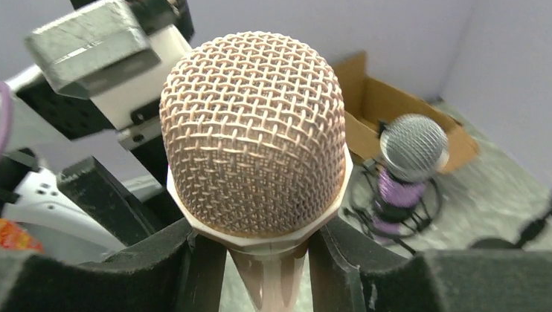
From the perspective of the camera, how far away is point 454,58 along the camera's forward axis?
834mm

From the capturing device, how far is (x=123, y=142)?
0.17 m

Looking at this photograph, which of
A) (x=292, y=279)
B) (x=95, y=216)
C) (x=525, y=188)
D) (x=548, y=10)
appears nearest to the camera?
(x=292, y=279)

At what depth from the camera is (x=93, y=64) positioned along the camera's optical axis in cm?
12.8

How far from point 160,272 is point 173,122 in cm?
3.2

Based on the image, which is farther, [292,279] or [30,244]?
[30,244]

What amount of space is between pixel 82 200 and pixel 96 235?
0.34 metres

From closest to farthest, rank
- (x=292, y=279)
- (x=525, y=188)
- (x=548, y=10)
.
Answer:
1. (x=292, y=279)
2. (x=548, y=10)
3. (x=525, y=188)

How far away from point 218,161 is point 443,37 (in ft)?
2.88

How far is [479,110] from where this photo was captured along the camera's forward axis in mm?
794

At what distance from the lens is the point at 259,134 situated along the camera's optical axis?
0.07m

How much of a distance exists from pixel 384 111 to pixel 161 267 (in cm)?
78.3

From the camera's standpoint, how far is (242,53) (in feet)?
0.24

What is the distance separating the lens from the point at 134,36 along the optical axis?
0.426 feet

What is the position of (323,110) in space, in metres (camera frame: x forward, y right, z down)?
(0.072, 0.011, -0.010)

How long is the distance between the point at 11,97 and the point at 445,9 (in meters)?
0.81

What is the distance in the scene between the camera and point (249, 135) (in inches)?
2.62

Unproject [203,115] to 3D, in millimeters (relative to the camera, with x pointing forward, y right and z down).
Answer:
(69, -15, -9)

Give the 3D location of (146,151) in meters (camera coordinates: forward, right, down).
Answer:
(0.188, -0.075, -0.002)

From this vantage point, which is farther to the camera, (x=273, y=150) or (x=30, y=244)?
(x=30, y=244)

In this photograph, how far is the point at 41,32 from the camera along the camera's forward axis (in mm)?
123

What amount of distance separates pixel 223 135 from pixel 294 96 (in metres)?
0.02

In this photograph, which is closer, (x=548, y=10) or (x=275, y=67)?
(x=275, y=67)
